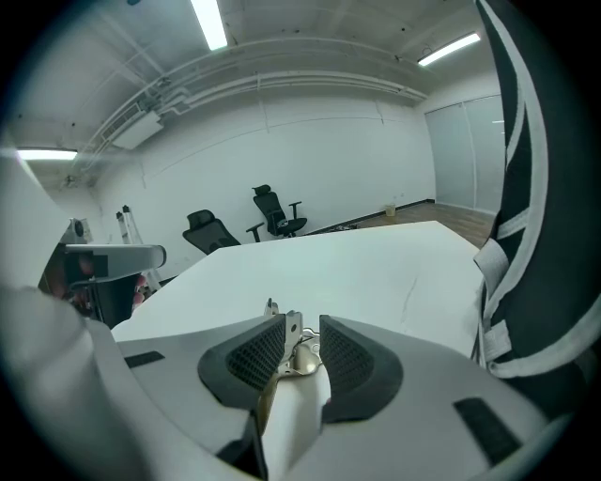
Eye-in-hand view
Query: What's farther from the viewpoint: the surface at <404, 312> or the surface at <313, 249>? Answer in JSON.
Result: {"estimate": "surface at <313, 249>"}
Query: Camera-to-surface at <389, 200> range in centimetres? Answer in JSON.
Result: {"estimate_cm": 275}
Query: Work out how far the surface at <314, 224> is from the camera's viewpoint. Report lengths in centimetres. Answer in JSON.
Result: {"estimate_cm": 261}
